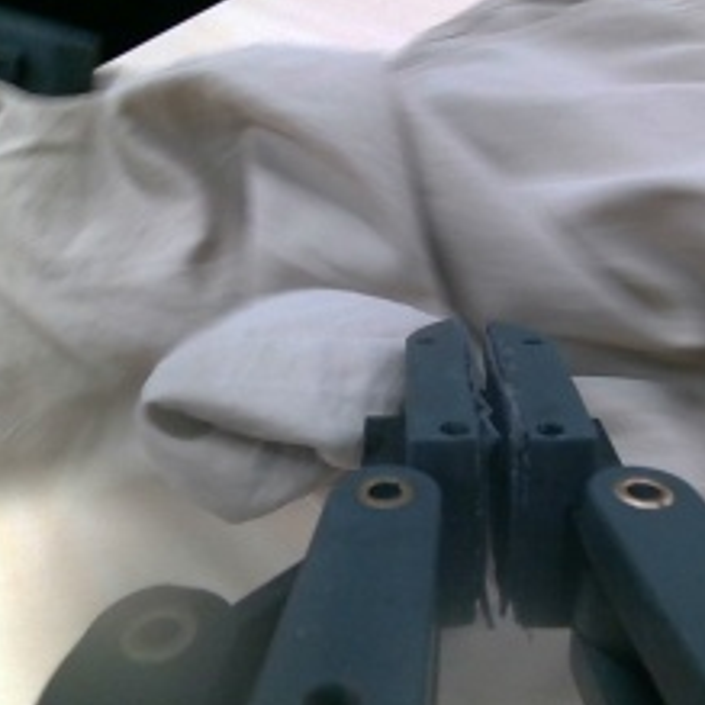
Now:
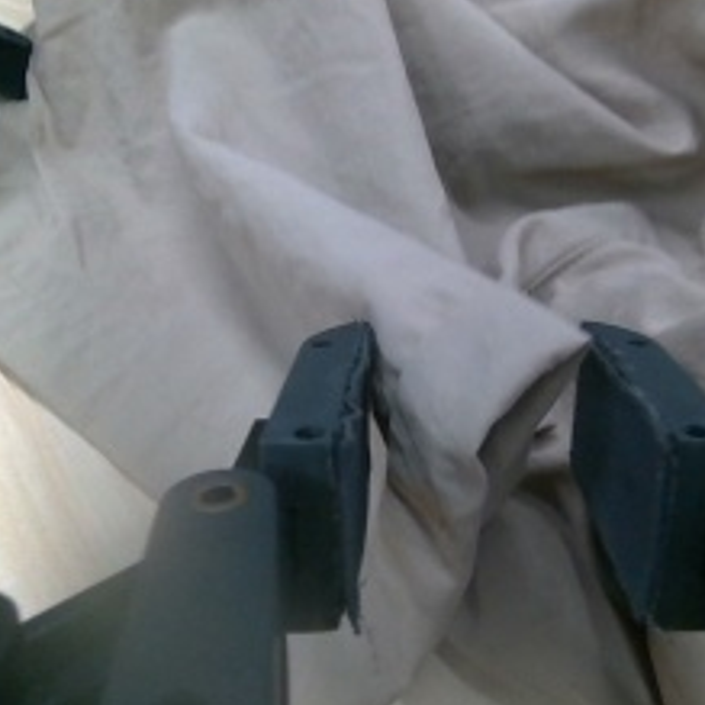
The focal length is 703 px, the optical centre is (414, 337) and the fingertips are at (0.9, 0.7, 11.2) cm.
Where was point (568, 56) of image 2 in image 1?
[594, 244]
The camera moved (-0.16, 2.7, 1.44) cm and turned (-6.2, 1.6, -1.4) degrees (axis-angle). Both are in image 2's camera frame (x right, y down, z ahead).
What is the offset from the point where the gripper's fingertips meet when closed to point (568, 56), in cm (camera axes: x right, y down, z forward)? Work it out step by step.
Same point in image 1: (594, 244)
Lens distortion: small
Without the rotation = (594, 244) rotated by (6.2, -1.6, 1.4) degrees = (580, 170)
Shift in y = 170 - 56 = 114 px
Pixels from centre = 170 - 337 = -167 px
Depth = (focal length × move down - pixels from centre × move ahead) / shift = (703 × 2.7 - (-167) × 1.44) / 114 = (1898.1 - (-240.48)) / 114 = 2138.58 / 114 = 18.8 cm
Right of the camera = (x - centre x) × depth / focal length = (568 - 414) × 18.8 / 703 = 4.1 cm
Down from the camera = (y - centre y) × depth / focal length = (56 - 337) × 18.8 / 703 = -7.5 cm
Offset = (right, down, depth) - fingertips = (4.1, -7.5, 18.8) - (0.9, 0.7, 11.2) = (3.2, -8.2, 7.6) cm
Between the fingers? no
